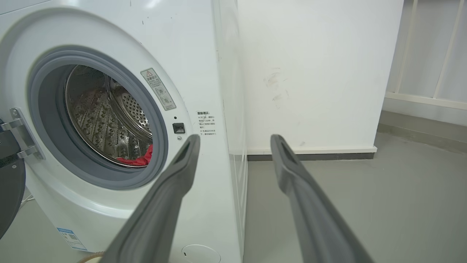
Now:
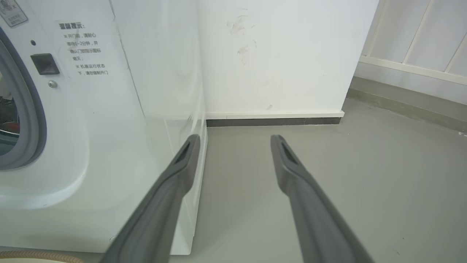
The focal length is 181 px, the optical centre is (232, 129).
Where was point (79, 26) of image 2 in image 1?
[207, 113]
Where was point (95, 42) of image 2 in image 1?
[213, 120]
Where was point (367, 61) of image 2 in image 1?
[396, 97]
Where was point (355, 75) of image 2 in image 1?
[386, 110]
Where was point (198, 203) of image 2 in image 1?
[244, 227]
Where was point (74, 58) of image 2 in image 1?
[200, 127]
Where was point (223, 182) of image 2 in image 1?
[264, 211]
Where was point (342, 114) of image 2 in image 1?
[375, 150]
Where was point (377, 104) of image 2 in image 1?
[413, 138]
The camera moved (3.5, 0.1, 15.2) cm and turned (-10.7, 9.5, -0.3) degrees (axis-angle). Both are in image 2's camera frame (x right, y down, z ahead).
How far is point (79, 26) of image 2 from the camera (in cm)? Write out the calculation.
Same point in image 1: (207, 113)
Lens distortion: too large to triangulate
Estimated depth ≈ 15.0 cm
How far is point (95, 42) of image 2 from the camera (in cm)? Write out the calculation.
Same point in image 1: (213, 120)
Lens distortion: small
With the camera's turn undone = (213, 120) rotated by (10.7, -9.5, 0.3) degrees = (181, 84)
Disparity in x = 181 − 95 = 86 px
Pixels from centre = 181 − 232 = -51 px
Depth = (focal length × move right − pixels from centre × move ahead) / disparity = (181 × 3.5 − (-51) × 15.2) / 86 = (633.5 − (-775.2)) / 86 = 1408.7 / 86 = 16.4 cm
